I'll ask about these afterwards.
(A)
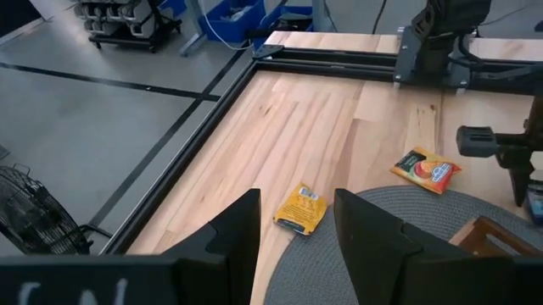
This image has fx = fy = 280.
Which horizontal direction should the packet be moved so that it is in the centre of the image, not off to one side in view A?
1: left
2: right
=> 1: left
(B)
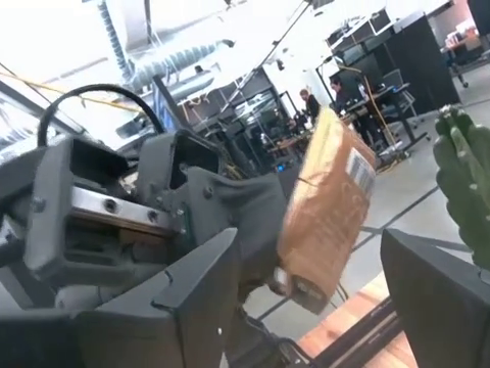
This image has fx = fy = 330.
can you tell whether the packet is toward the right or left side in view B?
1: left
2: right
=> 2: right
